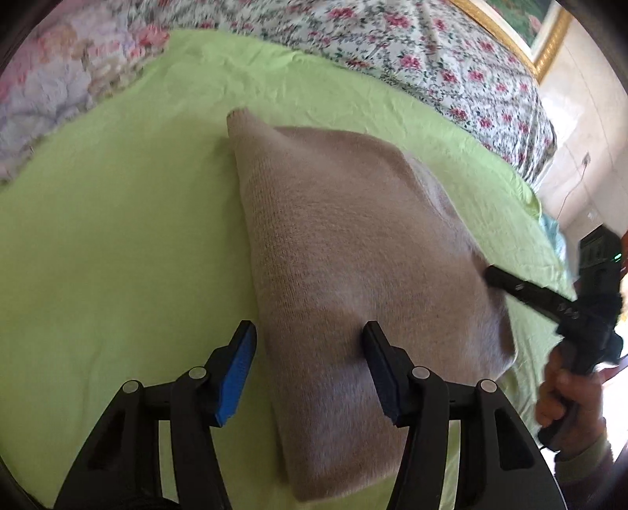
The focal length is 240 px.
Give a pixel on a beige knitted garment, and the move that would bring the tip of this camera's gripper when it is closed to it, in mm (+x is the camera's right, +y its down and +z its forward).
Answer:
[353,251], offset (25, -42, 3)

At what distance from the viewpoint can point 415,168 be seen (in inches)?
8.87

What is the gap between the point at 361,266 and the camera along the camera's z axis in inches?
5.15

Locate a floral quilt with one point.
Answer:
[412, 51]

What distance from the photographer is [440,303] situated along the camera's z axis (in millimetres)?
145

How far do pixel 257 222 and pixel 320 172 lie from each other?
65 mm

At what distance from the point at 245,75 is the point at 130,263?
37.8 cm

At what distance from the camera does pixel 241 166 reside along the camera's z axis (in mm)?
167

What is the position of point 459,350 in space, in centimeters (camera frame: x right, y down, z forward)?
(10.6, 6.1, 14.1)

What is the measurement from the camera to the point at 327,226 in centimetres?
13.7

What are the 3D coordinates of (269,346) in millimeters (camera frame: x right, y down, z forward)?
(-19, 39, 110)

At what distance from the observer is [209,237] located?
6.53 inches

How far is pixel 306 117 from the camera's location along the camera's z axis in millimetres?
335

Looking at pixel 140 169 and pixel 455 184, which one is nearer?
pixel 140 169

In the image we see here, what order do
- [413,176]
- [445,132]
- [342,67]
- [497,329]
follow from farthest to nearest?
[445,132] > [342,67] > [413,176] > [497,329]

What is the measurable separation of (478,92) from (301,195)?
2.105ft

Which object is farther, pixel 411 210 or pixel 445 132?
pixel 445 132

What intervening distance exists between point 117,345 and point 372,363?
14.2 cm

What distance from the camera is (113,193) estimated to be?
0.155 metres

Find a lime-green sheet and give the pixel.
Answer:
(98, 255)
